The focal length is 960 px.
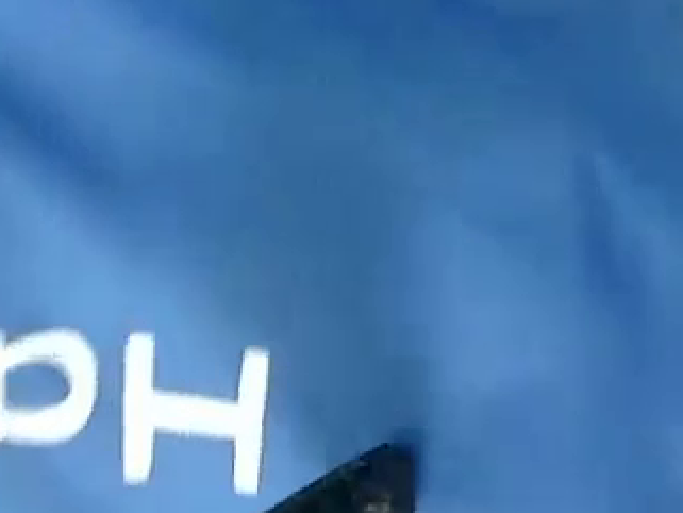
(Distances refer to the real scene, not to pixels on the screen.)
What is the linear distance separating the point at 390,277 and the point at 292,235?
1.3cm

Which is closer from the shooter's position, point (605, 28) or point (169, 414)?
point (605, 28)

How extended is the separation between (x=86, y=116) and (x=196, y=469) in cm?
4.9

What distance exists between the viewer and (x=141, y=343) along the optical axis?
5.17 inches

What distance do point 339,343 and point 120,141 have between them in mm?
37

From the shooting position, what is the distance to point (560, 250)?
0.386 feet

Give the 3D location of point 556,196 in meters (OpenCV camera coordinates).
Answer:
(0.026, -0.007, 0.116)

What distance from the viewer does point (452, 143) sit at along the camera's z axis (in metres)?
0.117

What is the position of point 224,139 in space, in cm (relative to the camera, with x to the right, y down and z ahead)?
(-1.4, -1.4, 12.2)

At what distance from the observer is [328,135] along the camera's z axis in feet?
0.392

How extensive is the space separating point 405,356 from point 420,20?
4.3cm

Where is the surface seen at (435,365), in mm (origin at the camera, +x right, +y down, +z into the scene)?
(12, 14, 125)

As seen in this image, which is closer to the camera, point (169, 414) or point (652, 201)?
point (652, 201)

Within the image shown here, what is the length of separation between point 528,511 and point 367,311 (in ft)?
0.117

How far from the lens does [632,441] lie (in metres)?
0.122

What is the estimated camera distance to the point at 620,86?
110mm

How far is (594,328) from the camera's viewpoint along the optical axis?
11.9 cm

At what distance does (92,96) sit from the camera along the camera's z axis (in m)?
0.123

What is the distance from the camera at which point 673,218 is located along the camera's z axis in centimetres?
11.3

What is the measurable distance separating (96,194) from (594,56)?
6.4 centimetres
